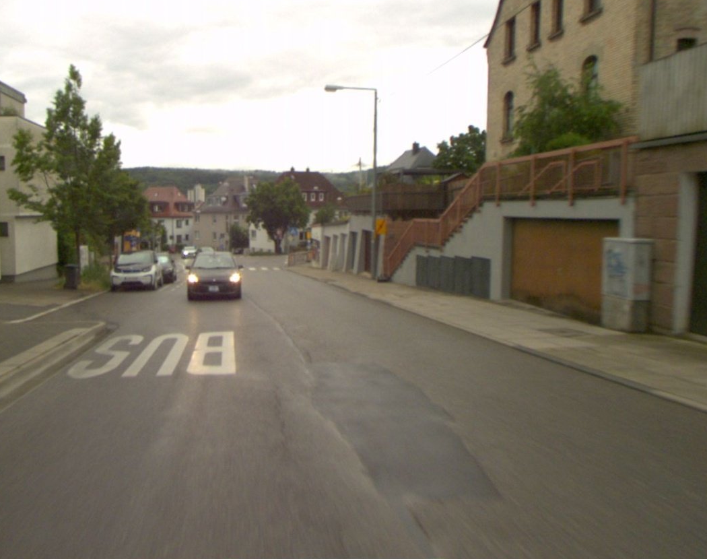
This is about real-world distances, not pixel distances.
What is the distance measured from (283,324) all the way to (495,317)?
181 inches

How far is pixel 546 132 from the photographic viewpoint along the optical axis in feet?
67.1

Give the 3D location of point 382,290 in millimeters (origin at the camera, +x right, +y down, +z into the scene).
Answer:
(738, 369, 22606)

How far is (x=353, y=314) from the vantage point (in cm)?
1537

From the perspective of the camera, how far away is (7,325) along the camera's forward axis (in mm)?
12264

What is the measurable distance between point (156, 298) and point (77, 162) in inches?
237

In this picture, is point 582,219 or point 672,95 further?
point 582,219

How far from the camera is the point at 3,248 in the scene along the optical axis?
23.6 meters

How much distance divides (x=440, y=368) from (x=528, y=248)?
729 centimetres

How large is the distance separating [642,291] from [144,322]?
384 inches

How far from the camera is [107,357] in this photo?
930cm

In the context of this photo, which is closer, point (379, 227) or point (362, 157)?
point (379, 227)

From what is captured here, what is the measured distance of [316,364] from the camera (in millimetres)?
9001

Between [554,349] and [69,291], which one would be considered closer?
[554,349]

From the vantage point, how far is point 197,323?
13.3m

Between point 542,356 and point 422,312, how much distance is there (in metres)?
5.76

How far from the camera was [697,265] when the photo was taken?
10.2 meters

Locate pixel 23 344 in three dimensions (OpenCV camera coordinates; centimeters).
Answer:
(-557, 111, 944)

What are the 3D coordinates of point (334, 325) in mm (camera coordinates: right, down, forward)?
(-550, 978, 13284)

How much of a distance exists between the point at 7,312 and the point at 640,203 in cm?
1410

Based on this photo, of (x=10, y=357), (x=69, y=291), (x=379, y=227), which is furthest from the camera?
(x=379, y=227)

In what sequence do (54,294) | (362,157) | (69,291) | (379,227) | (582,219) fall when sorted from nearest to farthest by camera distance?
1. (582,219)
2. (54,294)
3. (69,291)
4. (379,227)
5. (362,157)

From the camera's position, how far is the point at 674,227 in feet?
34.0
